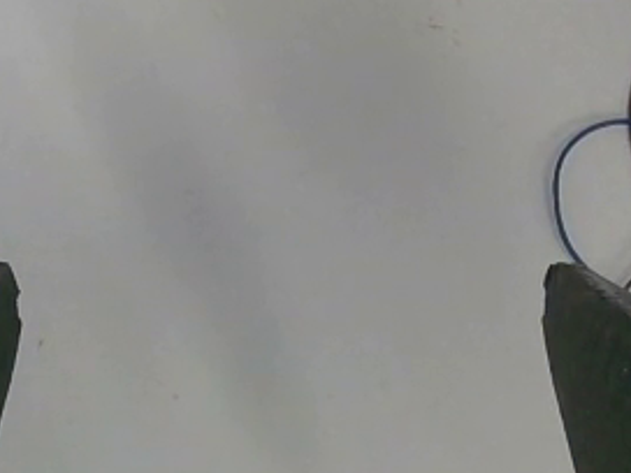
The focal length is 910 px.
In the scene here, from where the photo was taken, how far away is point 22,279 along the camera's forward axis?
344 mm

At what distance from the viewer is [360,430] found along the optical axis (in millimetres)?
333

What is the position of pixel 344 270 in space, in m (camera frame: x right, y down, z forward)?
(0.010, 0.012, 0.331)

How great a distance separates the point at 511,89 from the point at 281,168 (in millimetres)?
87

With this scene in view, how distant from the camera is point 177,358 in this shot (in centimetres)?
33.9

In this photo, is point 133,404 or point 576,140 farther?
point 133,404

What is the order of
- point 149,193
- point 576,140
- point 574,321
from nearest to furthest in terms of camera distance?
point 574,321 < point 576,140 < point 149,193

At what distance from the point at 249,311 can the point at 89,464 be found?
8.5cm

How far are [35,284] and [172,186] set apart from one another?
65 mm

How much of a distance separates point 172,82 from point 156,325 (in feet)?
0.299

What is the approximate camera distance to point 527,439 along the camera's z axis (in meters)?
0.327

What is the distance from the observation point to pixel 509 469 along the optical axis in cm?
32.8

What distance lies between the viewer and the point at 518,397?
326 millimetres

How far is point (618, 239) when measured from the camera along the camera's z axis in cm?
32.1

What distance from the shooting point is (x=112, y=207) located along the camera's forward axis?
34.0 centimetres

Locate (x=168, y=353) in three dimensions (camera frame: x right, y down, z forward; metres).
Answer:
(-0.055, 0.043, 0.339)

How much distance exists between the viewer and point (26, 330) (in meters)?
0.345

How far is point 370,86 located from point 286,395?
0.116m

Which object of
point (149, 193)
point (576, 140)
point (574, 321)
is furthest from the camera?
point (149, 193)

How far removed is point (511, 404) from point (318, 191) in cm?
10.2

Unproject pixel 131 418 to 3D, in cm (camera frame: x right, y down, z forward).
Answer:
(-6.9, 6.8, 34.1)

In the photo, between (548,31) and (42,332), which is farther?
(42,332)

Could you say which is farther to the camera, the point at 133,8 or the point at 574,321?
the point at 133,8
